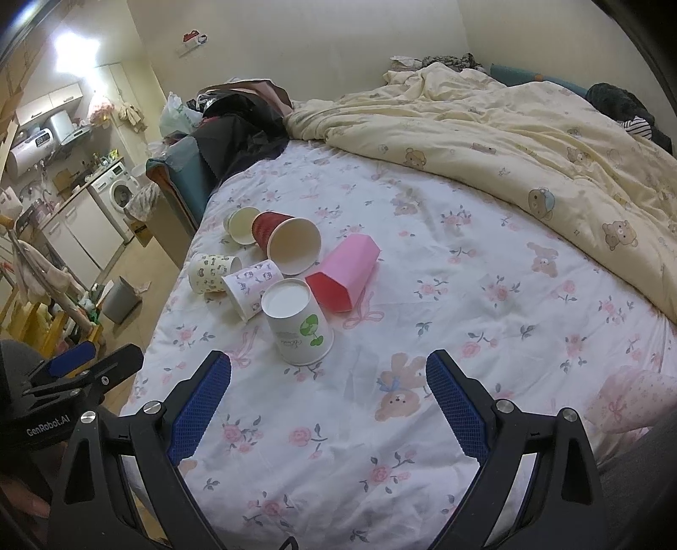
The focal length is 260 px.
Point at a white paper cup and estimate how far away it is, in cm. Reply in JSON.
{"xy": [304, 336], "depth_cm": 26.2}
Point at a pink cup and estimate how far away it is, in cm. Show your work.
Location: (337, 283)
Edges: (329, 254), (363, 288)
Size in the image = √((363 − 329)² + (288 − 254)²) = 48 px
Real size ≈ 5.8 cm
Depth = focal length × real size ÷ size in the image = 260 × 5.8 ÷ 48 = 31.4 cm
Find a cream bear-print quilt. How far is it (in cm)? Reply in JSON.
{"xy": [342, 451], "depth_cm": 20.0}
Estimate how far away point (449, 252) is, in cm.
34.6
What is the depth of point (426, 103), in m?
0.706
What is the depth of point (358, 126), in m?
0.622
